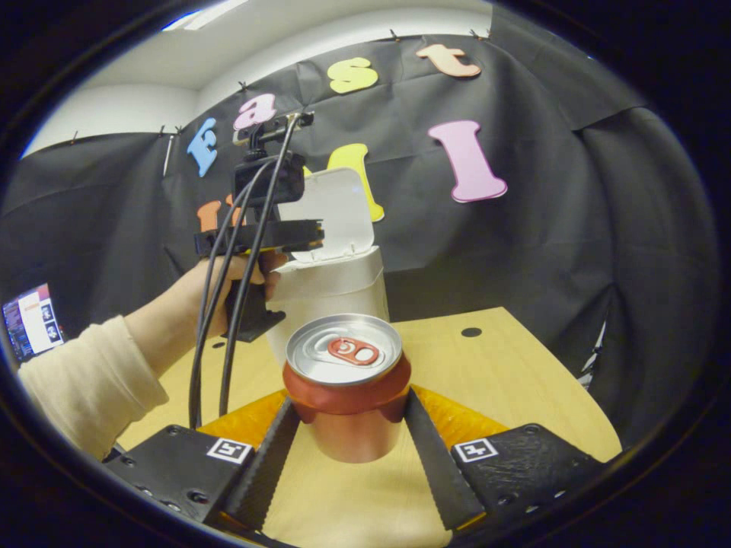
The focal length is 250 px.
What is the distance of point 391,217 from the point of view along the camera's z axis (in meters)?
0.69

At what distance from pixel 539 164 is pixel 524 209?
18.2 cm

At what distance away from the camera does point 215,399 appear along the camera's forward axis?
407 mm

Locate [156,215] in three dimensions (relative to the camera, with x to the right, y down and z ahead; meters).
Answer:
(-1.012, -0.340, 0.827)

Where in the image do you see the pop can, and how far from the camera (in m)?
(346,384), 0.094 m

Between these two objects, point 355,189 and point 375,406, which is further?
point 355,189

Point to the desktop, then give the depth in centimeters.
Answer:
(512, 372), 36.7 centimeters

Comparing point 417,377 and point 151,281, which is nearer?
point 417,377

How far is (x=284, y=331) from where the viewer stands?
1.132ft

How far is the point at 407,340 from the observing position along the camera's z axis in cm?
61.0

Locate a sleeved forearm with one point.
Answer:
(92,380)

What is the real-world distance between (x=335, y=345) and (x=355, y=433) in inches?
2.21

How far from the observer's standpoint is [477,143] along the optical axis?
0.55 meters

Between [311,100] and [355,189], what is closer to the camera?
[355,189]

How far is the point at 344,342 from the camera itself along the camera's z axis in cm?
11.6

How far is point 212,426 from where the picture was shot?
0.241 ft

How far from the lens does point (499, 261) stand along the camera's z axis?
63.6cm

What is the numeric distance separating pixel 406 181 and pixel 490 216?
0.27 m

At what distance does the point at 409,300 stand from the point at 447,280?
0.13 m

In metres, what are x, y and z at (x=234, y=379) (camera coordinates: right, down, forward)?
(-0.330, 0.303, 0.501)
